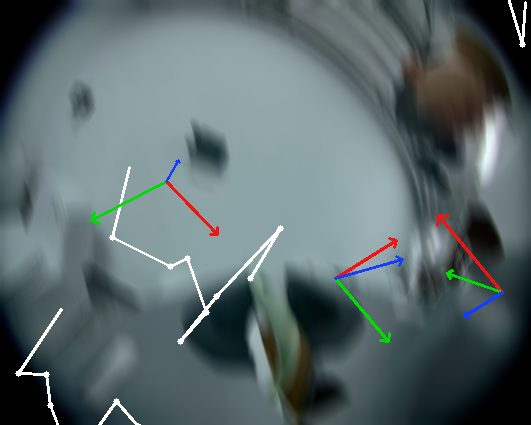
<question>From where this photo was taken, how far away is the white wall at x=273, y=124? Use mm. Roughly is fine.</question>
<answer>That's 626 millimetres.</answer>
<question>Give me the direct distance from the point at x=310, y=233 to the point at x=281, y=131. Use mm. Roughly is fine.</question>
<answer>About 658 millimetres.</answer>
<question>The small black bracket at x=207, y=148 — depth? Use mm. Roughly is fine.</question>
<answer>522 millimetres or so.</answer>
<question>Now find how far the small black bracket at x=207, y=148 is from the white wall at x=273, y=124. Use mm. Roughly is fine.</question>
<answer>roughly 386 millimetres</answer>
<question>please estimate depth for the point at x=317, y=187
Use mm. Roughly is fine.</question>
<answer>Around 764 millimetres.</answer>
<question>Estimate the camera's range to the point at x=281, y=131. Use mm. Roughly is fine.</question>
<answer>The camera is 646 millimetres from the point at x=281, y=131.</answer>
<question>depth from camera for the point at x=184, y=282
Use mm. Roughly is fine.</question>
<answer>It's about 438 millimetres away.</answer>
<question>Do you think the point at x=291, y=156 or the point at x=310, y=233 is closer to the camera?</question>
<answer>the point at x=291, y=156</answer>
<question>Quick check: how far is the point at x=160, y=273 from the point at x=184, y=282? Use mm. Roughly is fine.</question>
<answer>About 254 millimetres.</answer>
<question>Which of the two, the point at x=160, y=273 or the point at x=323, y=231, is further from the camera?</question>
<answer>The point at x=323, y=231 is the farther one.</answer>
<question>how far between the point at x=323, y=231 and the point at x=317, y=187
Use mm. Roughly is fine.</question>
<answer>Just about 308 millimetres.</answer>
